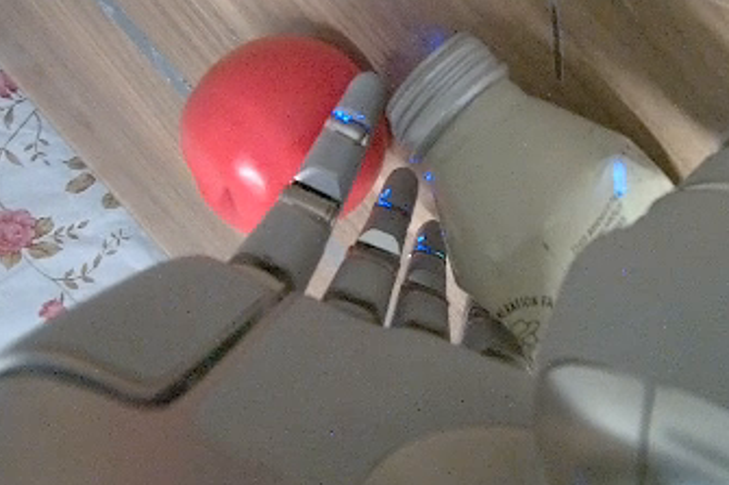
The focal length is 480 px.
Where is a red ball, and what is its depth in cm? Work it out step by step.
Pixel: (268, 94)
Opposite edges: (203, 197), (304, 37)
Span in pixels = √((304 - 203)² + (197 - 37)²) = 189 px
Real span ≈ 6.1 cm
Depth = focal length × real span / span in pixels = 480 × 6.1 / 189 = 15.5 cm
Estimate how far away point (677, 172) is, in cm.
13.9
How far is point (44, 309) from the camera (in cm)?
42.5
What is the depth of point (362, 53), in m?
0.180
